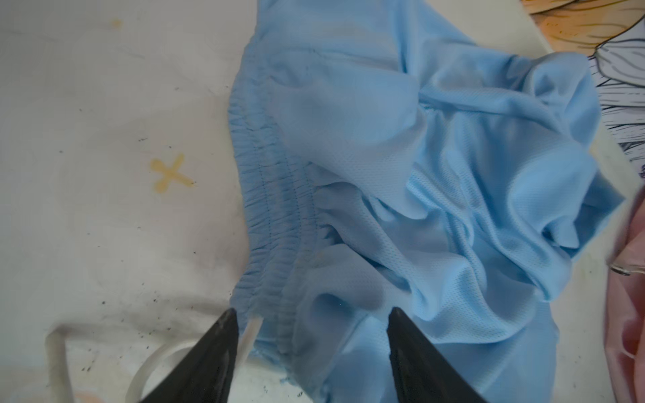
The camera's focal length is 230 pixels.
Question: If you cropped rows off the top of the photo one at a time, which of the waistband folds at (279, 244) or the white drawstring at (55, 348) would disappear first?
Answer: the waistband folds

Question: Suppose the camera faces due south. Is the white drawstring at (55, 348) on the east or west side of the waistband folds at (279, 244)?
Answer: east

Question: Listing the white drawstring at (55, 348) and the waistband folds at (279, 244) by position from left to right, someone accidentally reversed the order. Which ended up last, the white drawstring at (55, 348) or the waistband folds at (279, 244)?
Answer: the white drawstring

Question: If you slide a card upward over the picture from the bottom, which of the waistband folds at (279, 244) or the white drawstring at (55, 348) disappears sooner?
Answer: the white drawstring

